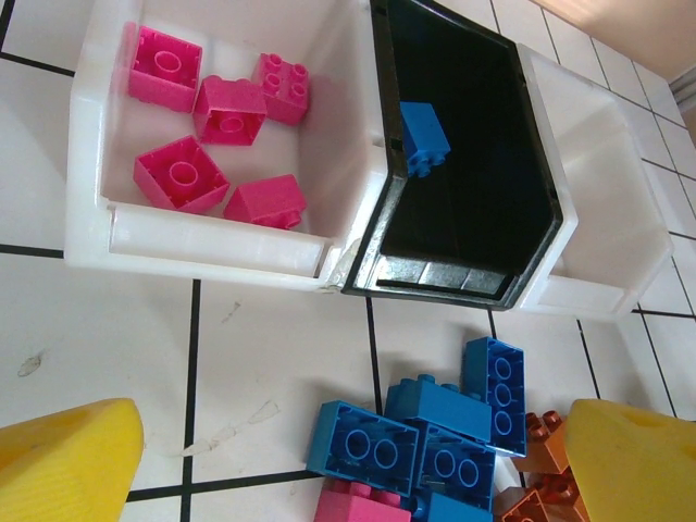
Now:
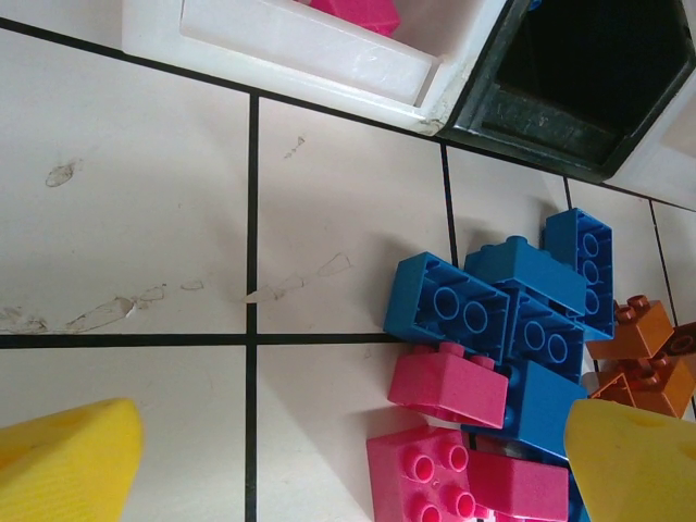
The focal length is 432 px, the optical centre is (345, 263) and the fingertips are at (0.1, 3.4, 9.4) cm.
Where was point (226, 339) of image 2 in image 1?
[164, 492]
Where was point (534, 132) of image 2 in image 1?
[430, 281]
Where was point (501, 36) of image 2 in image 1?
[379, 221]
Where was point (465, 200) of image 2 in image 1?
[388, 338]
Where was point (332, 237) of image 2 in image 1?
[262, 388]
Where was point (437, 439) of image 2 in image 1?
out of view
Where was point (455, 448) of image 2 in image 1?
out of view
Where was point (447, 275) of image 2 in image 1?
[359, 418]
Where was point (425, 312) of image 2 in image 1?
[337, 456]
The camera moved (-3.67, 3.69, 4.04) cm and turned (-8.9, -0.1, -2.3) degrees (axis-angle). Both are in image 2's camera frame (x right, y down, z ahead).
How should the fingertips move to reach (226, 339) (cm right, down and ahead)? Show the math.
Match in image 1: (164, 492)
Lens distortion: small
Without the rotation = (164, 492) rotated by (8.9, 0.1, 2.3) degrees = (169, 405)
Parallax in y = 405 - 339 = 66 px
Pixels from centre = 405 - 263 = 142 px
Depth = (focal length * move down - pixels from centre * move ahead) / parallax = (432 * 3.69 - 142 * 4.04) / 66 = (1594.08 - 573.68) / 66 = 1020.4 / 66 = 15.5 cm
Right of the camera = (x - centre x) * depth / focal length = (226 - 345) * 15.5 / 432 = -4.3 cm
Down from the camera = (y - centre y) * depth / focal length = (339 - 263) * 15.5 / 432 = 2.7 cm
From the fingertips = (right, down, depth) - fingertips = (-4.3, 2.7, 15.5) - (0.1, 3.4, 9.4) = (-4.4, -0.7, 6.1) cm
Would closing now pinch that exact spot? no
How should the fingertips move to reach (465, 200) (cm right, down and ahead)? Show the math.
Match in image 1: (388, 338)
Lens distortion: small
Without the rotation = (388, 338) rotated by (8.9, 0.1, 2.3) degrees = (386, 272)
Parallax in x = 386 - 465 = -79 px
Pixels from centre = 386 - 345 = 41 px
Depth = (focal length * move right - pixels from centre * move ahead) / parallax = (432 * (-3.67) - 41 * 4.04) / (-79) = (-1585.44 - 165.64) / (-79) = -1751.08 / (-79) = 22.2 cm
Right of the camera = (x - centre x) * depth / focal length = (465 - 345) * 22.2 / 432 = 6.2 cm
Down from the camera = (y - centre y) * depth / focal length = (200 - 263) * 22.2 / 432 = -3.2 cm
From the fingertips = (right, down, depth) - fingertips = (6.2, -3.2, 22.2) - (0.1, 3.4, 9.4) = (6.1, -6.6, 12.8) cm
Would closing now pinch that exact spot? no
